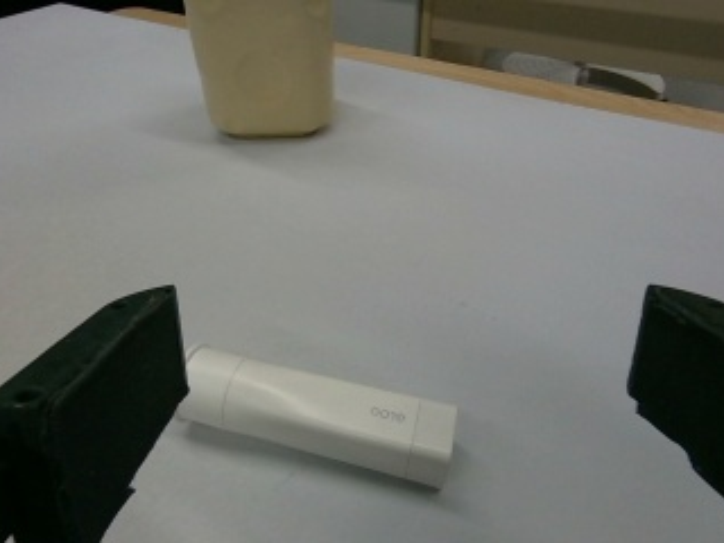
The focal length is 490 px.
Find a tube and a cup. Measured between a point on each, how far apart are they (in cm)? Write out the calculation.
Tube: pixel (322, 415), depth ~ 14.8 cm
Cup: pixel (263, 69), depth ~ 28.6 cm
Gap in the image plane ~ 16.8 cm
Depth gap = 28.6 - 14.8 = 13.8 cm
Total distance = sqrt(gap in the image plane**2 + depth gap**2) = sqrt(16.8**2 + 13.8**2) = 21.7 cm
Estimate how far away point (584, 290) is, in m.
0.214
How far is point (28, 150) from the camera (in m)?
0.318
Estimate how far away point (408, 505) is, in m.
0.146
